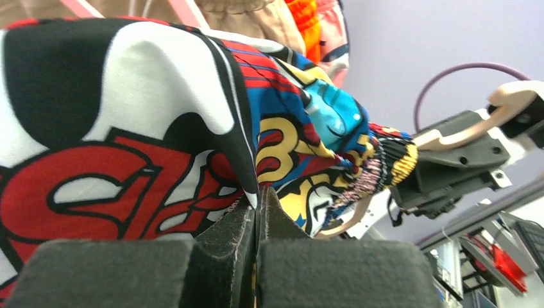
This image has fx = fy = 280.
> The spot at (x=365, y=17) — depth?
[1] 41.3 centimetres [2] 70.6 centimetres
2
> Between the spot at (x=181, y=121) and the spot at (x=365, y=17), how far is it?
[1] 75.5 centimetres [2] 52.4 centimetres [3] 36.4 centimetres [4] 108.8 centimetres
1
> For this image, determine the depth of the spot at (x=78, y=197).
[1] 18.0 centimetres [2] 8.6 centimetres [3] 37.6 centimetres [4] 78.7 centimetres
2
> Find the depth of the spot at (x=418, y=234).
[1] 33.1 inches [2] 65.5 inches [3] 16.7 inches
1
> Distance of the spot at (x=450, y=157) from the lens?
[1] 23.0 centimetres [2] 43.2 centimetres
1
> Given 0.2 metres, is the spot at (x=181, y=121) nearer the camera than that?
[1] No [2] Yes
2
